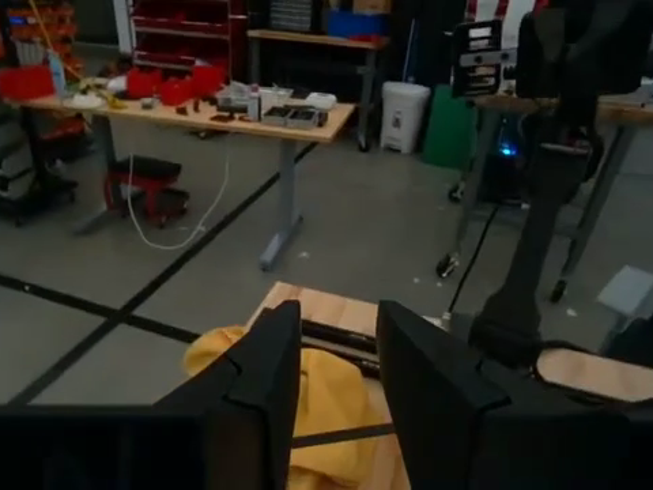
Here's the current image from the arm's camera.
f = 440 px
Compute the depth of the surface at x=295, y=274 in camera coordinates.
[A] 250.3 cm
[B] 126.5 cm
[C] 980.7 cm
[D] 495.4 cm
A
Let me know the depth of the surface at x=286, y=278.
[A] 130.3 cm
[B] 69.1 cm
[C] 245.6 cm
C
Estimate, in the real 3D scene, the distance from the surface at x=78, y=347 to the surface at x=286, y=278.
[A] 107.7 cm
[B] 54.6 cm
A
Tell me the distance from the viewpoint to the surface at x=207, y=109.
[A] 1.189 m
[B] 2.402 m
B
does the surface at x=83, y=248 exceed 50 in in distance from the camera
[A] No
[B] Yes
B
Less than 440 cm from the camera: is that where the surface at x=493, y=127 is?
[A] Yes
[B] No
A
